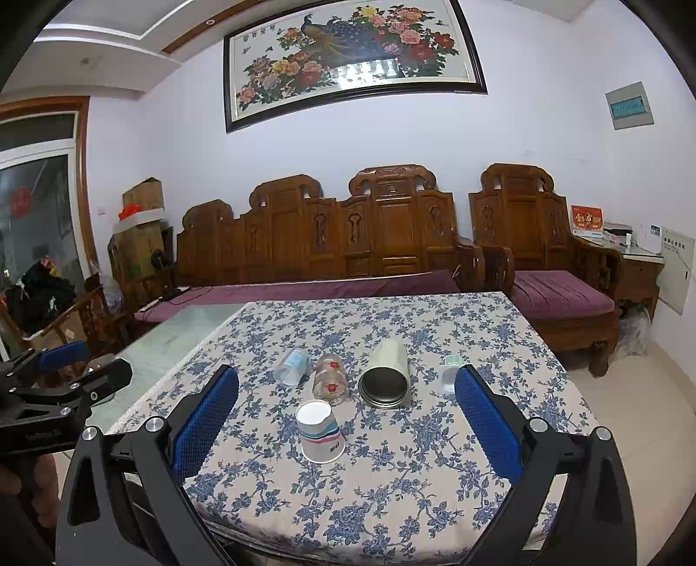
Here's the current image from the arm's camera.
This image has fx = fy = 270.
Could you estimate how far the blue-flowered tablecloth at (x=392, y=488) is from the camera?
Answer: 29.3 cm
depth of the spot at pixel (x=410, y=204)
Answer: 149.0 cm
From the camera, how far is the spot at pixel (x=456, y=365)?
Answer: 44.8 cm
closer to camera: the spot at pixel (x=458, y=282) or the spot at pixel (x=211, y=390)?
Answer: The spot at pixel (x=211, y=390)
